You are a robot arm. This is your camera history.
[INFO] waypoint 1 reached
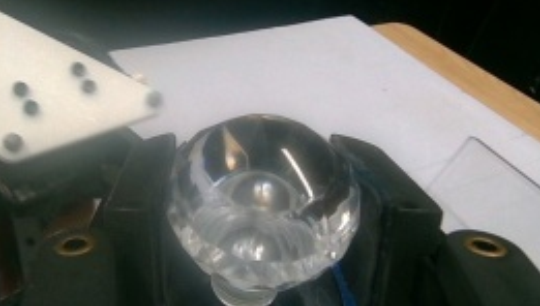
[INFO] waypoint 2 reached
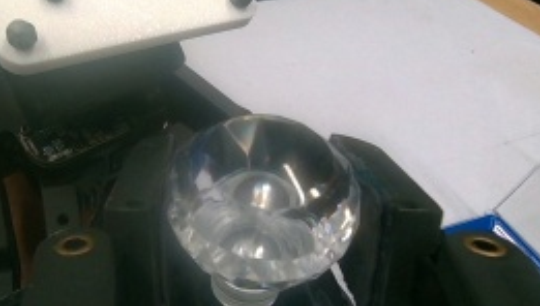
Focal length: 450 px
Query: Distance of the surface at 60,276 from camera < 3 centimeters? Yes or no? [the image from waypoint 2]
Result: No.
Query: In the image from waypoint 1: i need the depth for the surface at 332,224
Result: 8 centimeters.
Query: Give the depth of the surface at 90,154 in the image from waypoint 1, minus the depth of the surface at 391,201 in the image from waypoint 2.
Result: 11 centimeters.
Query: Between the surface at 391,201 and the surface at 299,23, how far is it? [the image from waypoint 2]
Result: 40 centimeters.
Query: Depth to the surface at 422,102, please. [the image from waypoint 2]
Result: 37 centimeters.
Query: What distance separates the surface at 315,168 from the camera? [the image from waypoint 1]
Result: 9 centimeters.
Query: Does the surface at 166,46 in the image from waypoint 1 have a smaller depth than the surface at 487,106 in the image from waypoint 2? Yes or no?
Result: No.
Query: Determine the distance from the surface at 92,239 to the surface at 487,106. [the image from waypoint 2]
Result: 37 centimeters.
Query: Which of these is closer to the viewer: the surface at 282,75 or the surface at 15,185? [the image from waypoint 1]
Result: The surface at 15,185.
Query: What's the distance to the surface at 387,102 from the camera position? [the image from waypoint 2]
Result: 37 centimeters.
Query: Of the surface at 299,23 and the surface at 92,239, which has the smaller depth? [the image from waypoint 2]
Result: The surface at 92,239.
